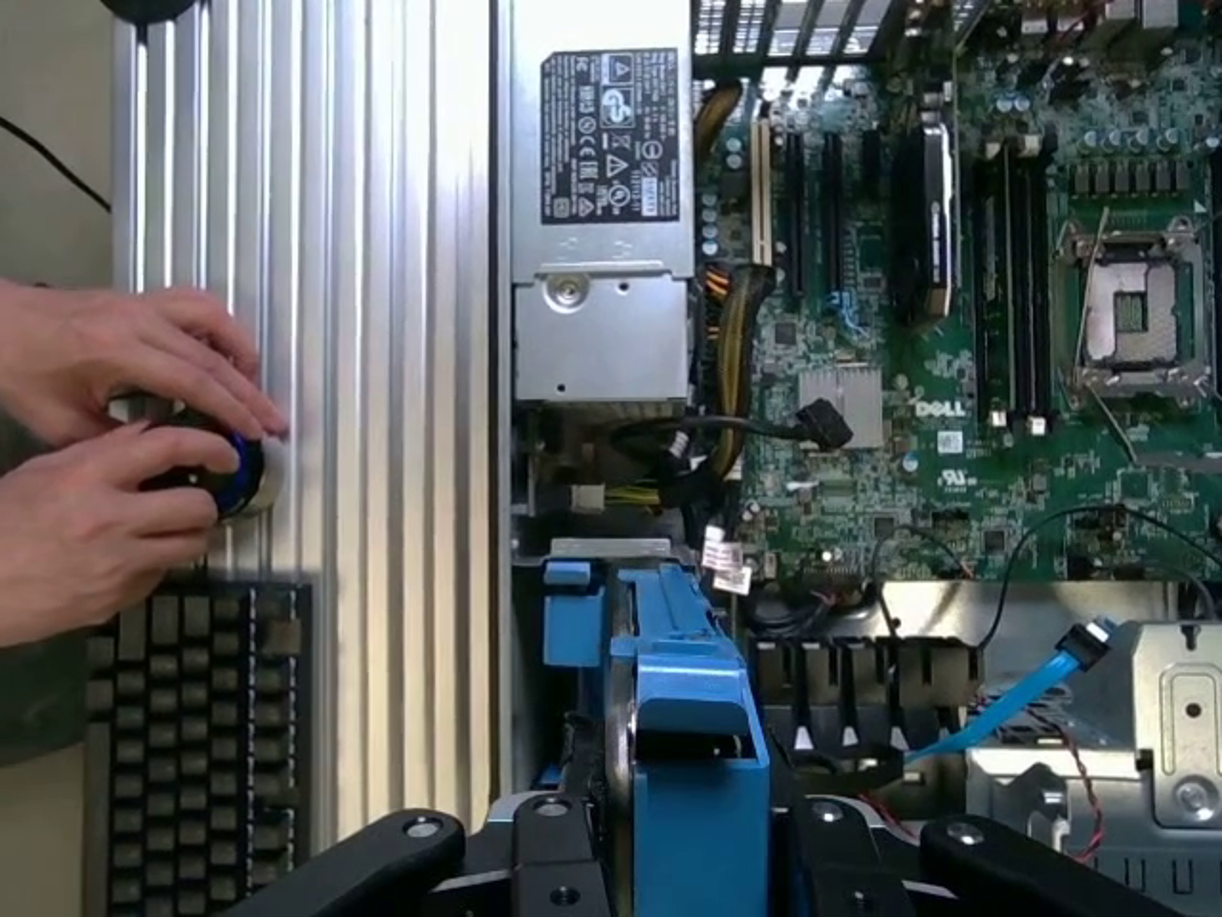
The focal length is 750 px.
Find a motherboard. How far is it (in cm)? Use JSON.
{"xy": [982, 211], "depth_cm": 39.7}
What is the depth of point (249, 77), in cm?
46.2
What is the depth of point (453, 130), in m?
0.452
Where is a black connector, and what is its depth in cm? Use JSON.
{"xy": [825, 425], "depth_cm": 34.3}
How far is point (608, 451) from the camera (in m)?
0.420
